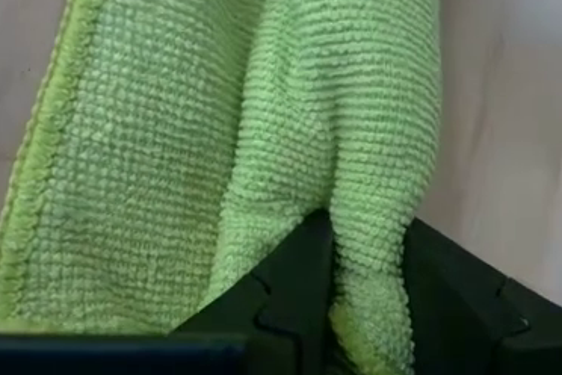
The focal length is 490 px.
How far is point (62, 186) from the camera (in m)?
0.084
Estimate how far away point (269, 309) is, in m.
0.063
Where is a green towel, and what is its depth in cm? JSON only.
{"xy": [234, 114], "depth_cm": 10.1}
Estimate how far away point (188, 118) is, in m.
0.094
